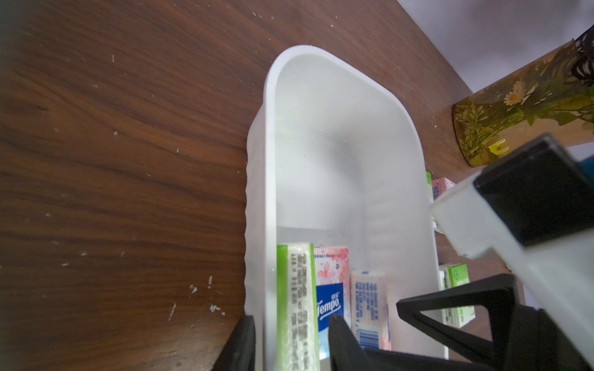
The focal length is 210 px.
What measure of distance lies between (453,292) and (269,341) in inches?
5.47

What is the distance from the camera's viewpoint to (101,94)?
0.403ft

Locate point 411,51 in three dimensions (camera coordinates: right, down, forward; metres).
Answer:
(0.202, -0.246, 0.368)

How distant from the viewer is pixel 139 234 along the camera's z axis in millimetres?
123

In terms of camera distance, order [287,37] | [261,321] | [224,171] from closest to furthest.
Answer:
[261,321]
[224,171]
[287,37]

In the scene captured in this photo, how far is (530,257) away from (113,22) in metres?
0.24

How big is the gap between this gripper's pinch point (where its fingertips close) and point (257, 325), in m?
0.02

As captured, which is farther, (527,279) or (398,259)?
(398,259)

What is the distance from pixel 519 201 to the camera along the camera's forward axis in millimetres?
73

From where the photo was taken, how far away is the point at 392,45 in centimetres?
33.3

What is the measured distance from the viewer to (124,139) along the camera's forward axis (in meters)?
0.13

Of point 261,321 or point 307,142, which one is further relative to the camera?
point 307,142

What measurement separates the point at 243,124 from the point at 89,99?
0.299ft

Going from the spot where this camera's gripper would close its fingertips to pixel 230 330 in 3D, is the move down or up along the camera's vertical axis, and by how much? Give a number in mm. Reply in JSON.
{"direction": "down", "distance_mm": 33}

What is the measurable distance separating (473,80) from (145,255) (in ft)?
2.38

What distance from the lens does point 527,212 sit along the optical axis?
2.84 inches

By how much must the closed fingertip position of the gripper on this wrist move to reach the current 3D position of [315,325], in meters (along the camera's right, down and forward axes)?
(0.010, 0.017, 0.024)

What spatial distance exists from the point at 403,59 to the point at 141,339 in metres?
0.46

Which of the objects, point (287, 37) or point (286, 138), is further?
point (287, 37)

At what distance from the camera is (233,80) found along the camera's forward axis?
17.1cm

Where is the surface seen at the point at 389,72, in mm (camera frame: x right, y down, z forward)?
(139, -181, 315)

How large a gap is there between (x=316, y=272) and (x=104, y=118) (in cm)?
16.2

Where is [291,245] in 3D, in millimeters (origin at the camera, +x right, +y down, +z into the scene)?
(-3, 25, 119)

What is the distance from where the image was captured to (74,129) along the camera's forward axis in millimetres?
114

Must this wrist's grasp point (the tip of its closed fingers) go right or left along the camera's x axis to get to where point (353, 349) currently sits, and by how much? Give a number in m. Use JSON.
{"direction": "right", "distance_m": 0.019}

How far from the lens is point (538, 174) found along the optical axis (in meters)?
0.07

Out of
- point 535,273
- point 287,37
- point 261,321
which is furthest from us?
point 287,37
